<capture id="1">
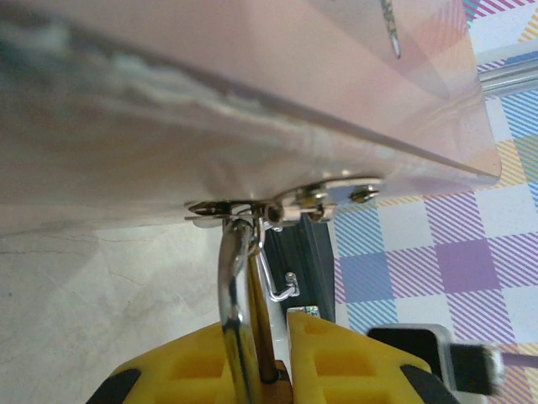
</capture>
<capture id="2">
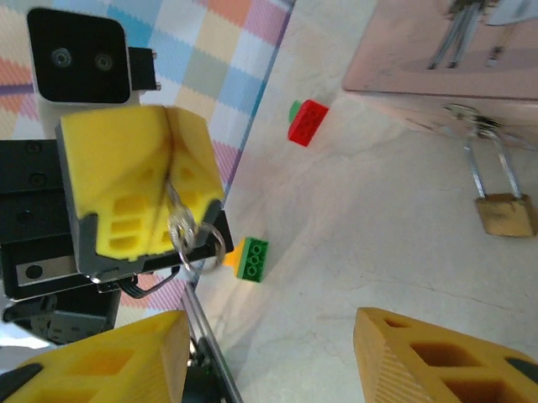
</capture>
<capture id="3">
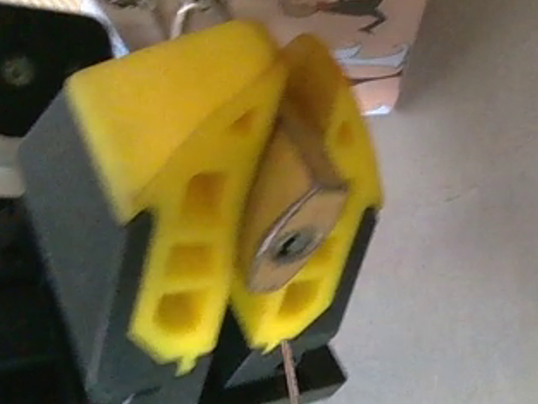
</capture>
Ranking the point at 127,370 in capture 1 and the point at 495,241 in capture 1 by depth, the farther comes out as the point at 495,241 in capture 1.
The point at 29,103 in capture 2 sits 25 inches from the camera.
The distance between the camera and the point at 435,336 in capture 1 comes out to 7 inches.
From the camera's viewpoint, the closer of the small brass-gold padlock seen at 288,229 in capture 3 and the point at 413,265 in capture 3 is the small brass-gold padlock seen at 288,229 in capture 3.
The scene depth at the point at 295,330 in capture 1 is 3 inches.
